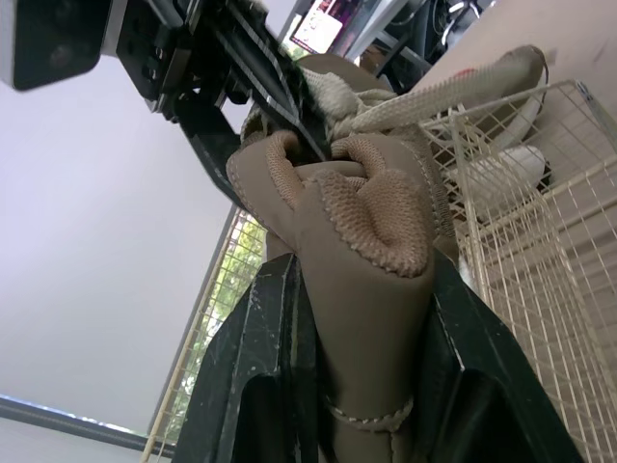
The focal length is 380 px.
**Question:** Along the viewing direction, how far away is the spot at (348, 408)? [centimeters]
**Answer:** About 6.5 centimeters.

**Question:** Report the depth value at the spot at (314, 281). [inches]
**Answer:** About 2.5 inches.

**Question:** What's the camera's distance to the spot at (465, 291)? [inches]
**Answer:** About 2.7 inches.

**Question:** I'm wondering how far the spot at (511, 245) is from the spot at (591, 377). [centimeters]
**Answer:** About 11.7 centimeters.

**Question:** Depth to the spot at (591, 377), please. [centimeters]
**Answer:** About 22.3 centimeters.

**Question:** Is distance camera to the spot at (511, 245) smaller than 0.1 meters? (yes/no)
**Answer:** No.

